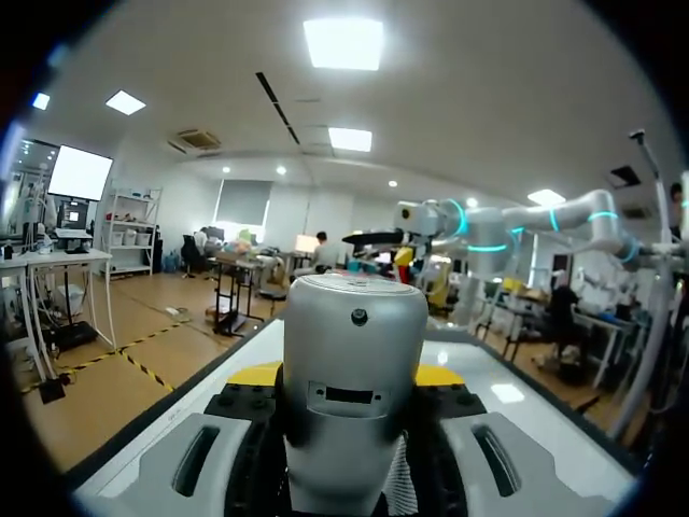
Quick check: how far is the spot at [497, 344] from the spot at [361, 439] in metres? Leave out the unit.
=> 3.49
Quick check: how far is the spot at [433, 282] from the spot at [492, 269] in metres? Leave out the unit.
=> 4.68
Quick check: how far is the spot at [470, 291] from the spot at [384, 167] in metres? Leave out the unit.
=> 2.58
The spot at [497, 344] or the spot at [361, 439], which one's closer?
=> spot at [361, 439]
